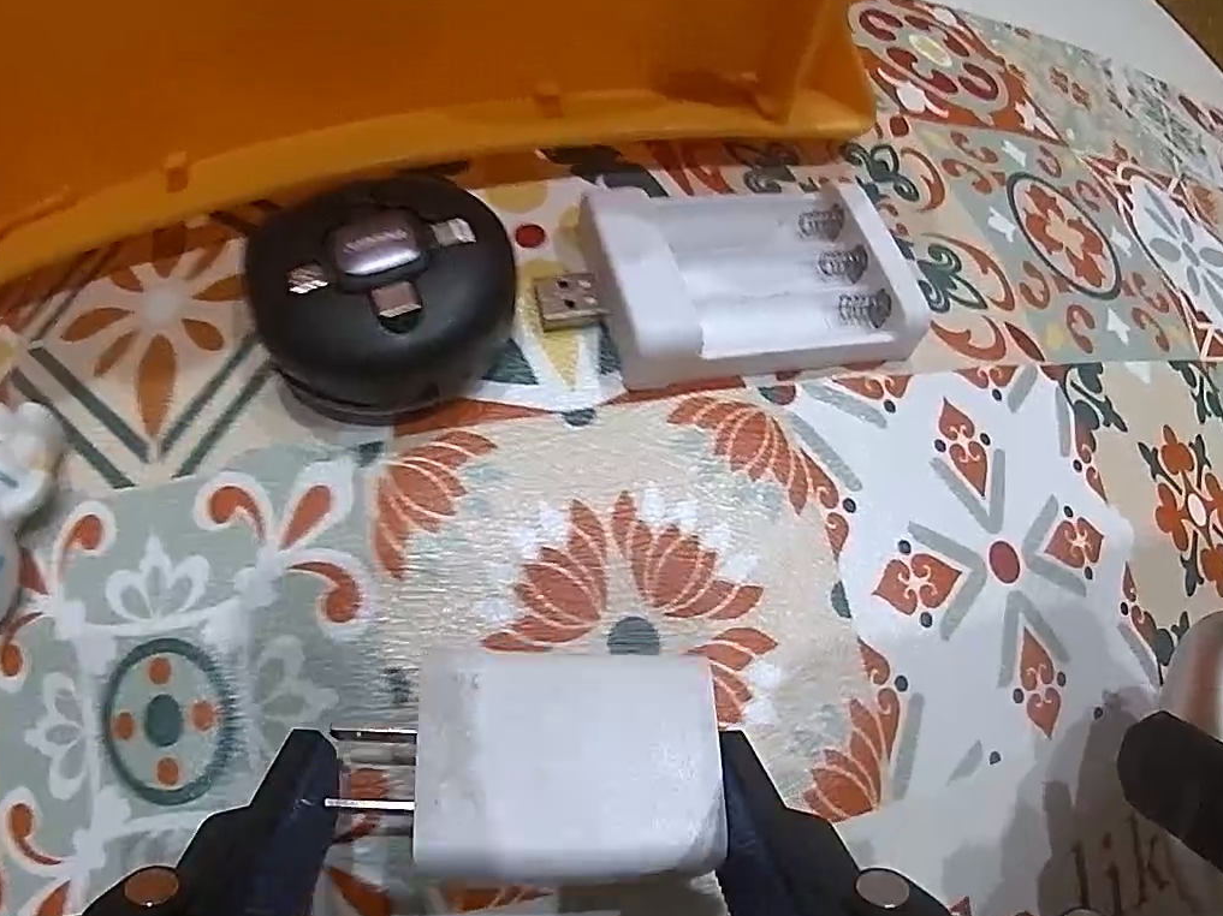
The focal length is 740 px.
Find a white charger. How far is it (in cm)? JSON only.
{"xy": [568, 765], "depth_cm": 10.2}
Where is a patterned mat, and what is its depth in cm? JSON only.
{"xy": [983, 512], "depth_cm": 14.7}
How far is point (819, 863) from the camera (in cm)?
8.2
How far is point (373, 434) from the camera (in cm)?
14.9
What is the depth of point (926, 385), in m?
0.16
